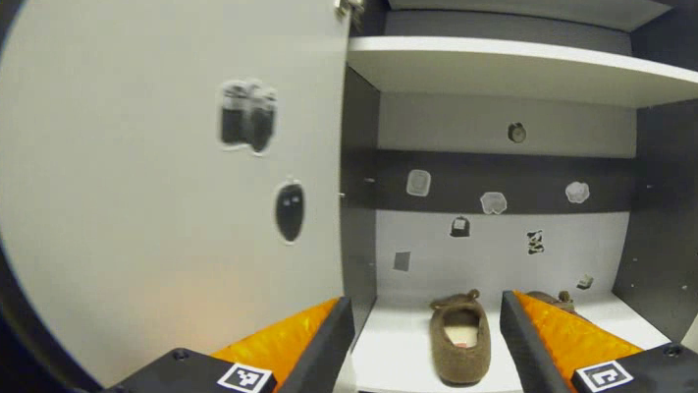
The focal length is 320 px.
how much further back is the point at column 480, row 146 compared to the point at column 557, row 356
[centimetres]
47.7
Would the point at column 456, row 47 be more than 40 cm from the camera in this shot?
No.
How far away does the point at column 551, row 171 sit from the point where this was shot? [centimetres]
53.1
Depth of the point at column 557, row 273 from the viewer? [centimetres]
56.1
